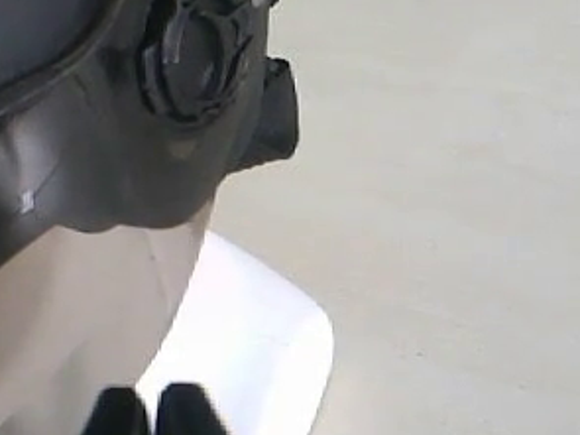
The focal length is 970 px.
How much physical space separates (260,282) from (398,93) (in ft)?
0.598

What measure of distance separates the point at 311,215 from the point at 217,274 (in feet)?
0.394

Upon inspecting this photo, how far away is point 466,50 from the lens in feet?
1.841

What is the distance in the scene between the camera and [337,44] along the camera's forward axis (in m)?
0.584

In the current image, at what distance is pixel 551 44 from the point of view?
0.552 metres

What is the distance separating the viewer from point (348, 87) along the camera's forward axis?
560 mm

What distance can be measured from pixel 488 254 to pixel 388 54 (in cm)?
14.9

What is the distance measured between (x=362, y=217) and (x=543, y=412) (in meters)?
0.130

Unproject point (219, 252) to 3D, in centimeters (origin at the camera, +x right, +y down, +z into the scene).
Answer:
(-3.0, 1.5, 41.5)

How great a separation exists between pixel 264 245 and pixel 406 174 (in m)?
0.082

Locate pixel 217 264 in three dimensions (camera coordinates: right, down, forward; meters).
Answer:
(-0.030, 0.020, 0.407)

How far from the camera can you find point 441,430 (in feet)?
1.417

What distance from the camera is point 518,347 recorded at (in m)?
0.449

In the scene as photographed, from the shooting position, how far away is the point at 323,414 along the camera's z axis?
445 millimetres

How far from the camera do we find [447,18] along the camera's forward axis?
57.9 centimetres

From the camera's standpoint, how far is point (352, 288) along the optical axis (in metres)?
0.481

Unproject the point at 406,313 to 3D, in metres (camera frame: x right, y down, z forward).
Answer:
(0.053, 0.045, 0.468)

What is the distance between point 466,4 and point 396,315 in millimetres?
211
